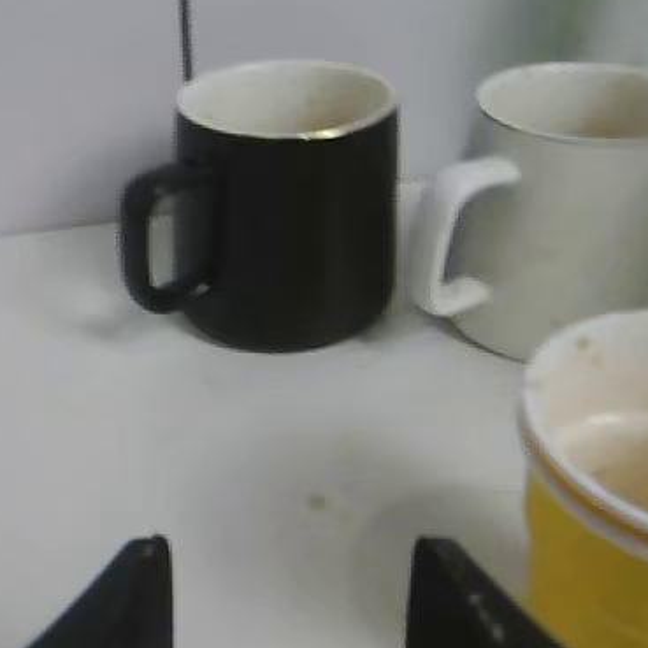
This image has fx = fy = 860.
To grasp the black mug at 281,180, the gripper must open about 10.1 centimetres.
